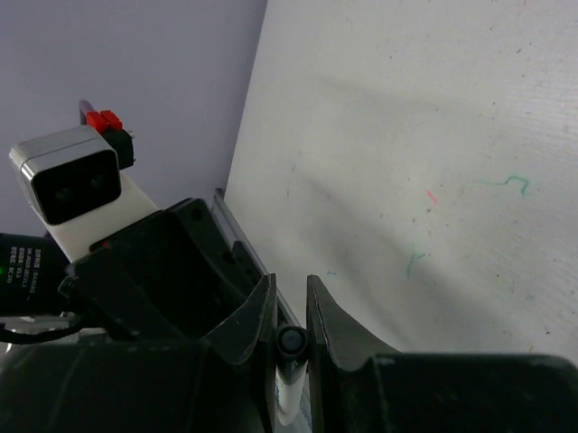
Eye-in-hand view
camera range to the point at (477, 166) ... 22 cm.
depth gap the point at (188, 66) vs the point at (153, 253) ... 42 cm.
camera-to-point at (263, 186) distance ... 53 cm.
farther from viewpoint the point at (455, 273) vs the point at (60, 193) ... The point at (455, 273).
range to the point at (517, 301) ... 20 cm.
